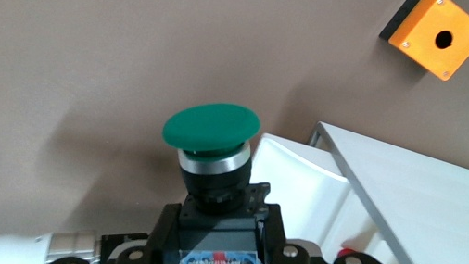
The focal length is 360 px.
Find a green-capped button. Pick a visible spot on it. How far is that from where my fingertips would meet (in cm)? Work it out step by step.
Where the fingertips would meet: at (221, 222), depth ≈ 16.4 cm
Green-capped button: at (217, 127), depth ≈ 14.0 cm
Forward = object depth - fingertip depth = 14.0 - 16.4 = -2.4 cm
Right of the fingertips ≈ 0.0 cm
Down from the fingertips ≈ -4.6 cm
Straight-line distance = sqrt(forward^2 + right^2 + down^2) = sqrt((-2.4)^2 + 0.0^2 + (-4.6)^2) = 5.2 cm
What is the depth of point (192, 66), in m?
0.471
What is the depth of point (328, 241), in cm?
46.5
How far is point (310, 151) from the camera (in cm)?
41.0
